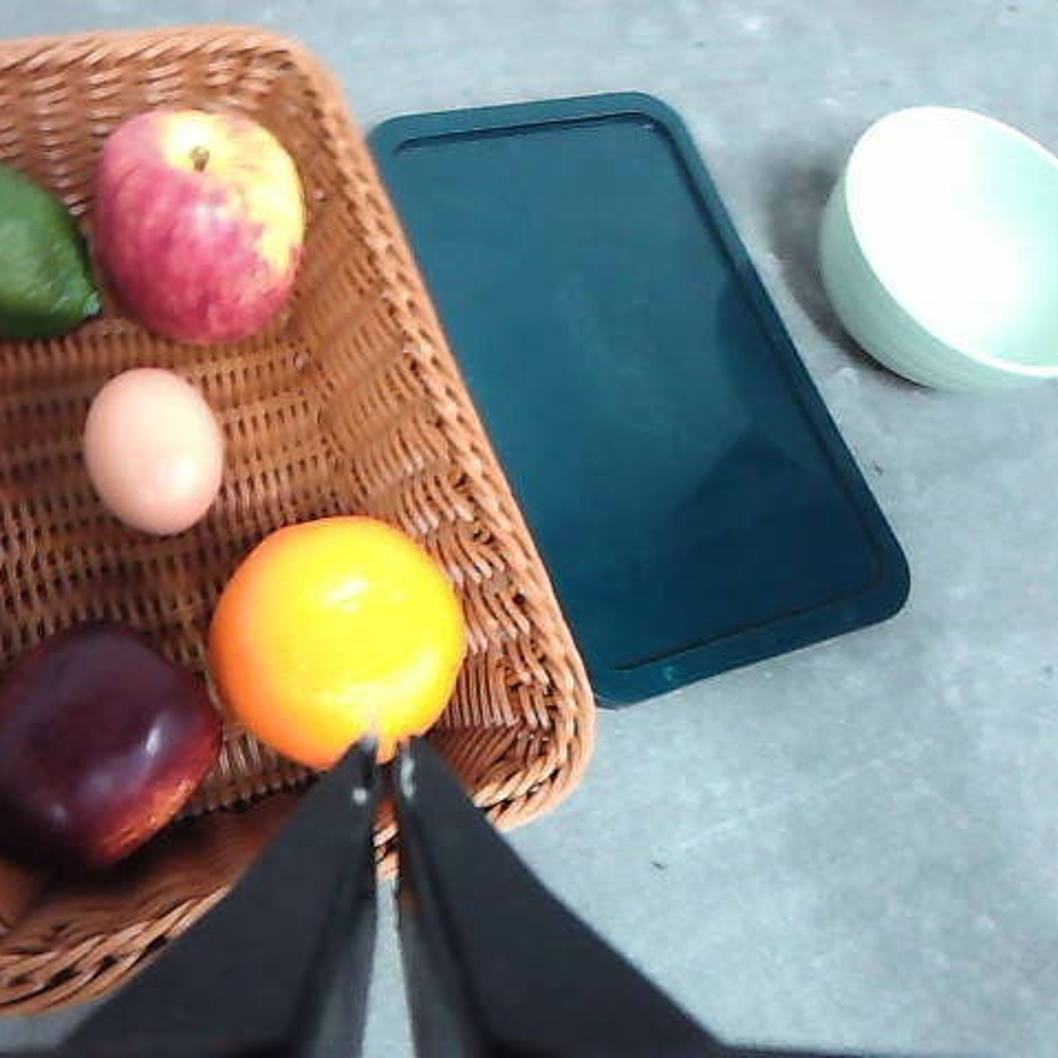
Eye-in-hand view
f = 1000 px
Prompt: open gripper how much for the apple at (199, 199)? Tell me briefly.
Response: Roughly 6.7 cm.

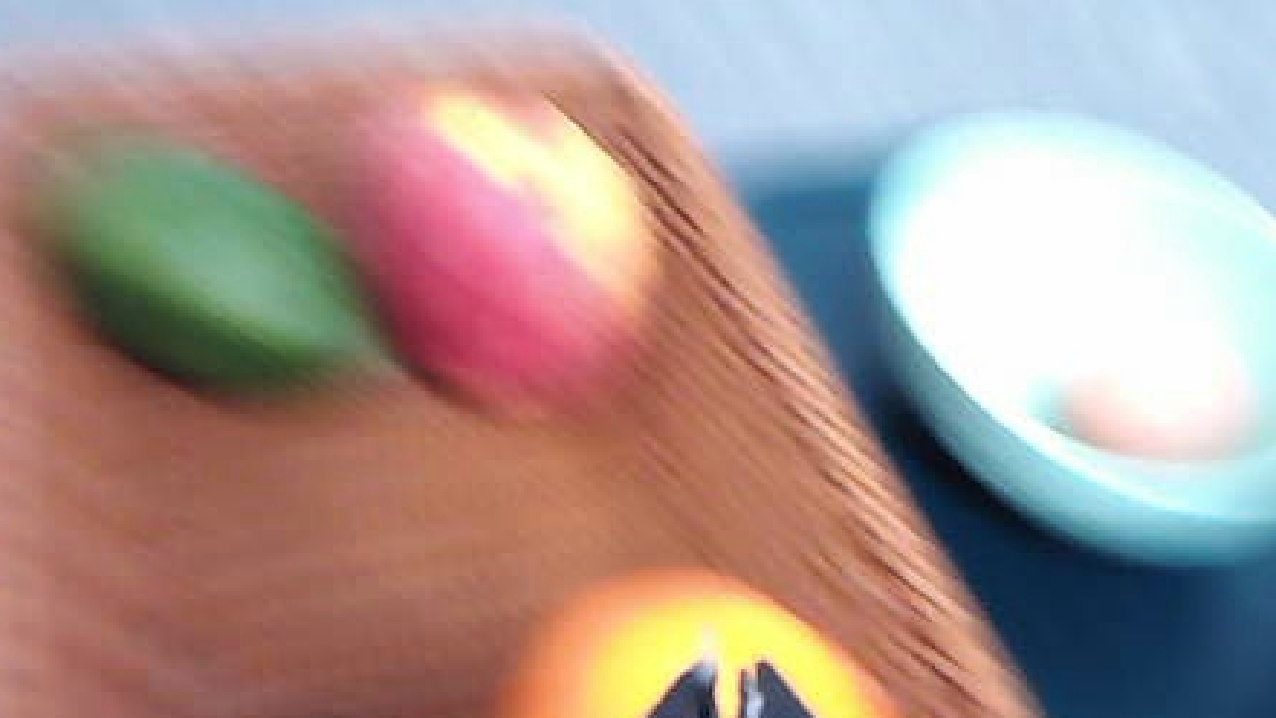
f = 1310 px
Prompt: open gripper how much for the green fruit? Tell me briefly.
Response: Roughly 5.4 cm.

